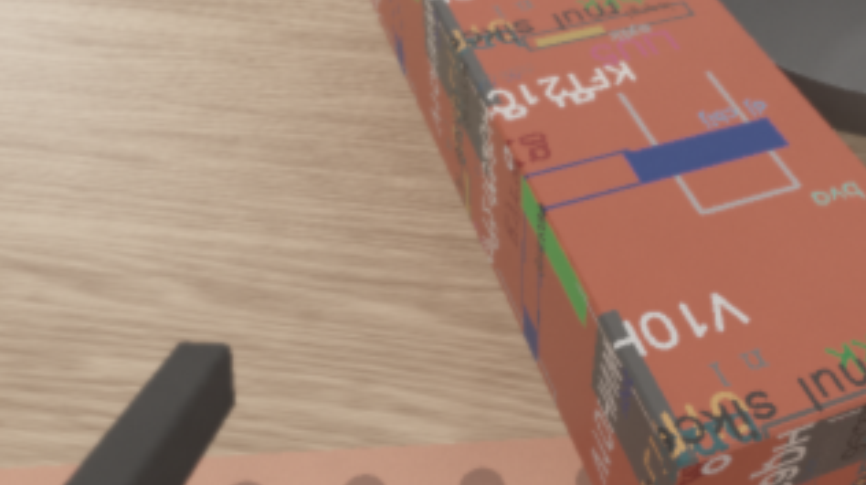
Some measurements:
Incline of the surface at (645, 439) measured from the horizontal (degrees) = 89
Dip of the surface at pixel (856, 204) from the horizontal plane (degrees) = 0
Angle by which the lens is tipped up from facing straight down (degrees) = 42
